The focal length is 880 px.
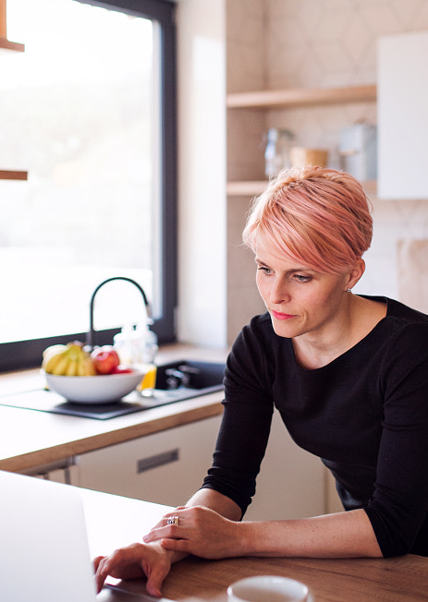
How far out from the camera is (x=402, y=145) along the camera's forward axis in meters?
3.07

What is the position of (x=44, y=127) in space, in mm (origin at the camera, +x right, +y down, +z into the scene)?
(-597, -612, 3098)

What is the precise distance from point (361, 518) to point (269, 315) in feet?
1.38

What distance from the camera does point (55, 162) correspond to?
10.4ft

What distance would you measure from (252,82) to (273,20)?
11.6 inches

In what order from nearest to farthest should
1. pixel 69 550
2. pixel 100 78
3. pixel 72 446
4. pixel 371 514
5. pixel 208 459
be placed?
1. pixel 69 550
2. pixel 371 514
3. pixel 72 446
4. pixel 208 459
5. pixel 100 78

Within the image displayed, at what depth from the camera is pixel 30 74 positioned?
304cm

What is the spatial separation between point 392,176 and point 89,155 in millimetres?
1123

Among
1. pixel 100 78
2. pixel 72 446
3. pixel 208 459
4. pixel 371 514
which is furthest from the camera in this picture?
pixel 100 78

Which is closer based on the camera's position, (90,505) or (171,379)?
(90,505)

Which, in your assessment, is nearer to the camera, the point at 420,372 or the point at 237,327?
the point at 420,372

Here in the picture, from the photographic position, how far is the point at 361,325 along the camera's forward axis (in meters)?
1.52

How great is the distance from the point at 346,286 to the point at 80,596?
76 centimetres

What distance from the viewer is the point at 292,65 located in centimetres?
369

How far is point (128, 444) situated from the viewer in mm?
2252

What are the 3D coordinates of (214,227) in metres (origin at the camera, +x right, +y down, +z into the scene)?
(0.00, -0.30, 3.58)

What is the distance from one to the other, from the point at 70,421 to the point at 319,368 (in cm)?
94

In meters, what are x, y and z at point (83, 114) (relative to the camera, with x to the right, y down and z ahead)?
(-0.49, -0.69, 3.27)

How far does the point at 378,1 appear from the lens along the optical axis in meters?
3.43

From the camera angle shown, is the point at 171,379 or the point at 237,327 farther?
the point at 237,327

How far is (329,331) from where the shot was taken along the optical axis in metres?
1.51

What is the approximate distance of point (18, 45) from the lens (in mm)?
2287

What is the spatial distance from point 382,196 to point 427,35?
572 millimetres
